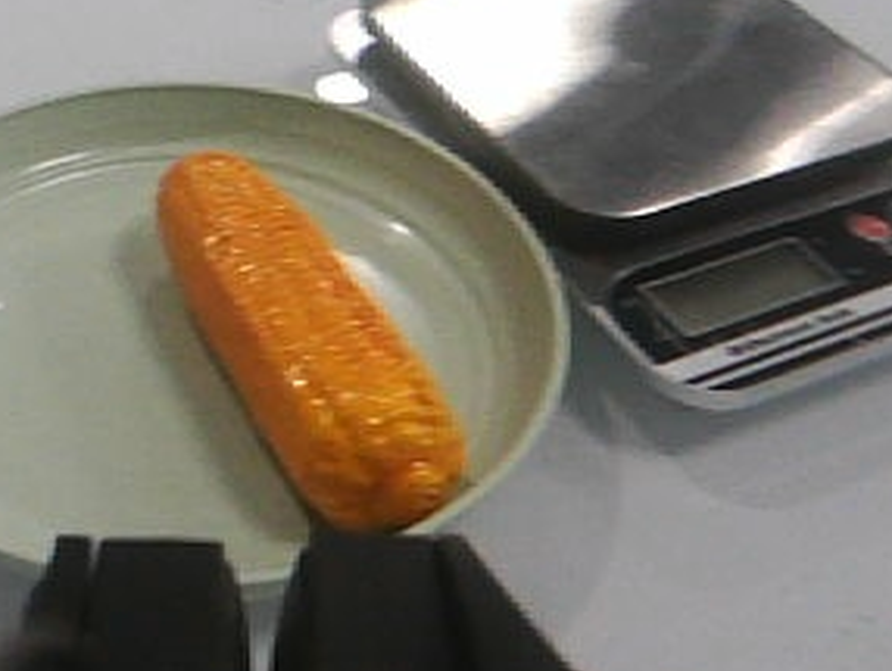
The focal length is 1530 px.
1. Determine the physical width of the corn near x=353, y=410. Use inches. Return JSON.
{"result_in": 1.5}
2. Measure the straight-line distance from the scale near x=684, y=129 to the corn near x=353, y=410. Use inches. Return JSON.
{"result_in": 6.5}
